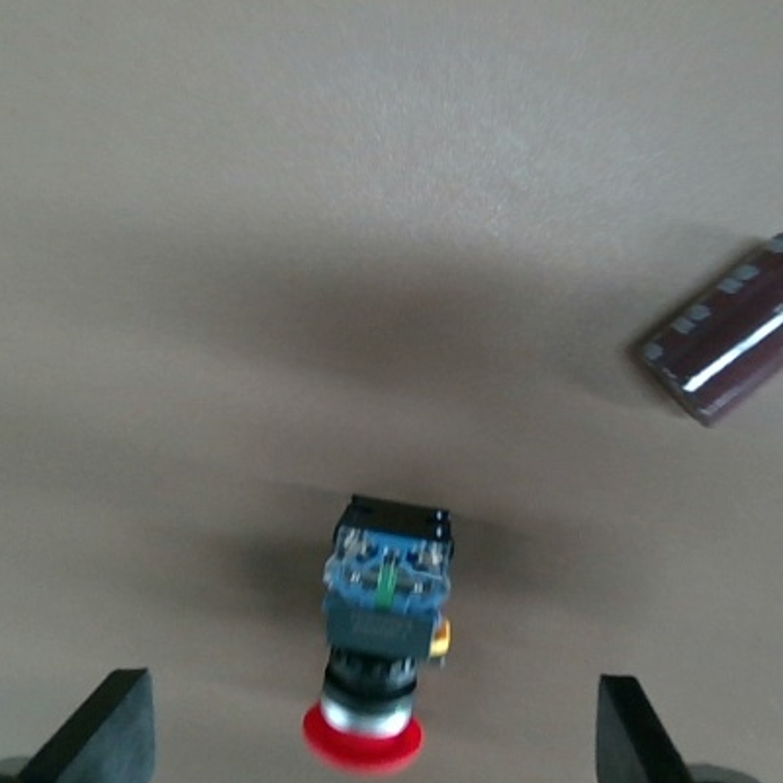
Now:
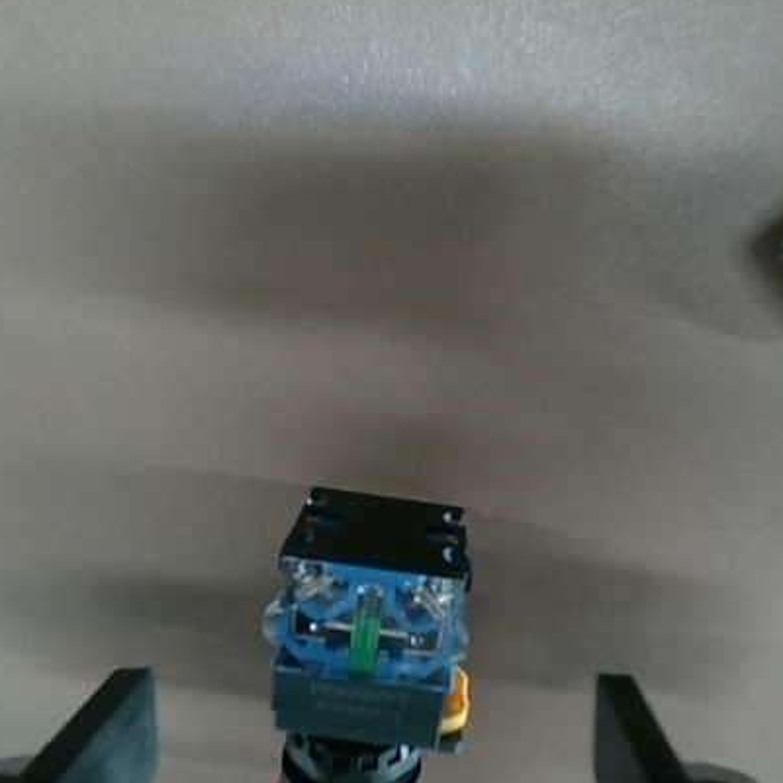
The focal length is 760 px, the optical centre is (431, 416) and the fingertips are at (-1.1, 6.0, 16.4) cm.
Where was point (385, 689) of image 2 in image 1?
[397, 618]
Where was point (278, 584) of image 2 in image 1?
[333, 545]
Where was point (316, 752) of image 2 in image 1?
[350, 663]
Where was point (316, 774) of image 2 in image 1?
[349, 678]
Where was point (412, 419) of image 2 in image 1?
[415, 448]
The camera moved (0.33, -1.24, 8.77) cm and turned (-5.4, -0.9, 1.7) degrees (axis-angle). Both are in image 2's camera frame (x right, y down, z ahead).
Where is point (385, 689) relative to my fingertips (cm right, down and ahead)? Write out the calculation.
Same point in image 1: (397, 618)
Lens distortion: small
Corrected for the turn = (397, 618) rotated by (5.4, 0.9, -1.7) degrees = (414, 544)
Disparity in y = 544 - 689 = -145 px
Pixels from centre = 544 - 416 = 128 px
Depth = (focal length * move down - pixels from centre * move ahead) / disparity = (760 * (-1.24) - 128 * 8.77) / (-145) = (-942.4 - 1122.56) / (-145) = -2064.96 / (-145) = 14.2 cm
Right of the camera = (x - centre x) * depth / focal length = (385 - 431) * 14.2 / 760 = -0.9 cm
Down from the camera = (y - centre y) * depth / focal length = (689 - 416) * 14.2 / 760 = 5.1 cm
Offset = (right, down, depth) - fingertips = (-0.9, 5.1, 14.2) - (-1.1, 6.0, 16.4) = (0.2, -0.9, -2.2) cm
Is that point where the fingertips would close? maybe
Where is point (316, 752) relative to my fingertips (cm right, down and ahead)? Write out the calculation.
Same point in image 1: (350, 663)
Lens distortion: small
Corrected for the turn = (350, 663) rotated by (5.4, 0.9, -1.7) degrees = (370, 588)
Disparity in y = 588 - 752 = -164 px
Pixels from centre = 588 - 416 = 172 px
Depth = (focal length * move down - pixels from centre * move ahead) / disparity = (760 * (-1.24) - 172 * 8.77) / (-164) = (-942.4 - 1508.44) / (-164) = -2450.84 / (-164) = 14.9 cm
Right of the camera = (x - centre x) * depth / focal length = (316 - 431) * 14.9 / 760 = -2.3 cm
Down from the camera = (y - centre y) * depth / focal length = (752 - 416) * 14.9 / 760 = 6.6 cm
Offset = (right, down, depth) - fingertips = (-2.3, 6.6, 14.9) - (-1.1, 6.0, 16.4) = (-1.2, 0.6, -1.5) cm
Is that point where the fingertips would close? yes
